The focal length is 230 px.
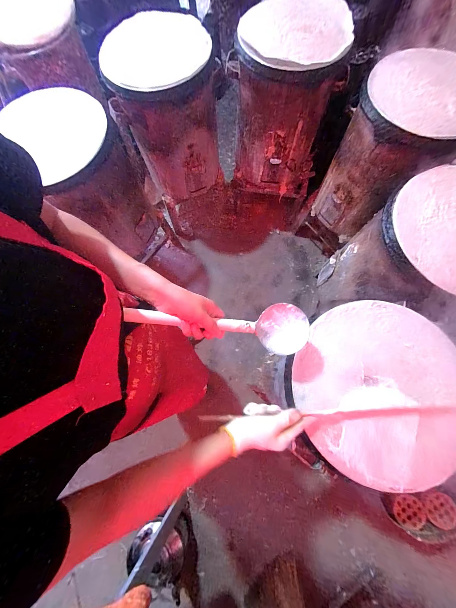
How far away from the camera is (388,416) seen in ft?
1.503

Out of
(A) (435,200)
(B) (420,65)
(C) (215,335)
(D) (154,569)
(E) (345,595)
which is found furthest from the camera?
(E) (345,595)

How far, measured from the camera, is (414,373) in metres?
0.494

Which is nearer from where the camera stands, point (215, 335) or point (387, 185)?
point (215, 335)

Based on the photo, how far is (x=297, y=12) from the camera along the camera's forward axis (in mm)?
770

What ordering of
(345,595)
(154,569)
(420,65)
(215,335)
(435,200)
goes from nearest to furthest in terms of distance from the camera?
1. (215,335)
2. (435,200)
3. (420,65)
4. (154,569)
5. (345,595)

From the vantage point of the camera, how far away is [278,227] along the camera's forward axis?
140.7 cm

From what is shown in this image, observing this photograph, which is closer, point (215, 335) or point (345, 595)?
point (215, 335)

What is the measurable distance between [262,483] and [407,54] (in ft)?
5.812

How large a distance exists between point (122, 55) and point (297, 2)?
2.028 ft

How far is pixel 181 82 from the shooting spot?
28.23 inches

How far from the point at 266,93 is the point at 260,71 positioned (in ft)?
0.221

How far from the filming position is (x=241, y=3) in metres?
1.406

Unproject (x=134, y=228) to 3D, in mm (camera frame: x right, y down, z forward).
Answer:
(-394, -317, 945)

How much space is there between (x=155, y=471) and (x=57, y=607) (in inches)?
51.32

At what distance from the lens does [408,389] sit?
480mm

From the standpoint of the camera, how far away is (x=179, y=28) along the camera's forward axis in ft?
2.480

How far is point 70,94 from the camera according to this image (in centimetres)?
70.6

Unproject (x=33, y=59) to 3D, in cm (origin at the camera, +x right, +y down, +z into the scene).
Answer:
(-69.2, -86.6, 78.7)

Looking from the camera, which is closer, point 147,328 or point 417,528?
point 147,328

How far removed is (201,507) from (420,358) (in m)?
1.155

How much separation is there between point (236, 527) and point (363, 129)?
175.1cm

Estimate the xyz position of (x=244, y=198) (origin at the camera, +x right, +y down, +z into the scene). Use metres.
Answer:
(0.093, -0.635, 1.374)
